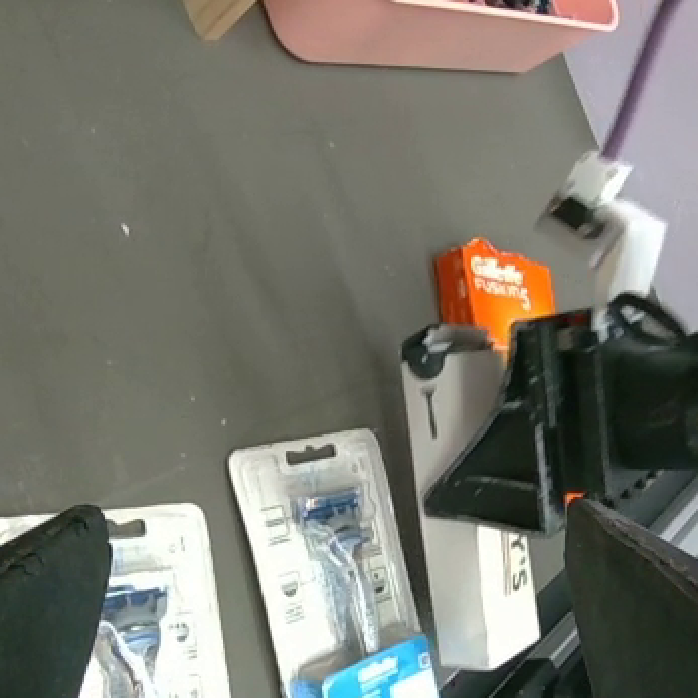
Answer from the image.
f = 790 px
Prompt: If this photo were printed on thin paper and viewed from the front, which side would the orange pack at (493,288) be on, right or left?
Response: right

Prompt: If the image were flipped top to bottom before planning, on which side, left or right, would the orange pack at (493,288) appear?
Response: right

